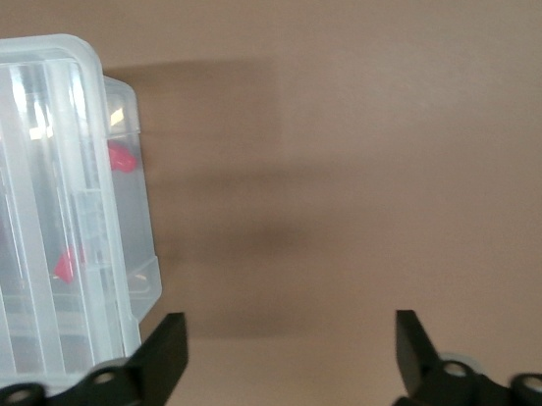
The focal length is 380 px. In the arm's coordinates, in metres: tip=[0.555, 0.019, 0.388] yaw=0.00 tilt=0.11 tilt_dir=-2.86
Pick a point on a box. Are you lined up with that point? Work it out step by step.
Box: pixel (80, 269)
Where the gripper would land: (334, 185)
Offset right in the image ≈ -0.270 m
Offset up in the image ≈ -0.068 m
Image right, in the arm's axes = (cos(yaw), sin(yaw)) = (cos(0.00), sin(0.00)) = (1.000, 0.000)
Image up, in the arm's axes = (-sin(yaw), cos(yaw)) = (0.000, 1.000)
Move = offset right × image right + offset up × image up = -0.270 × (1.000, 0.000) + (-0.068) × (0.000, 1.000) = (-0.270, -0.068) m
New position = tip + move = (0.555, 0.019) + (-0.270, -0.068) = (0.285, -0.049) m
Distance to move = √((-0.270)² + (-0.068)²) = 0.278 m
Lined up (within 0.02 m)? 0.278 ≥ 0.02, so no
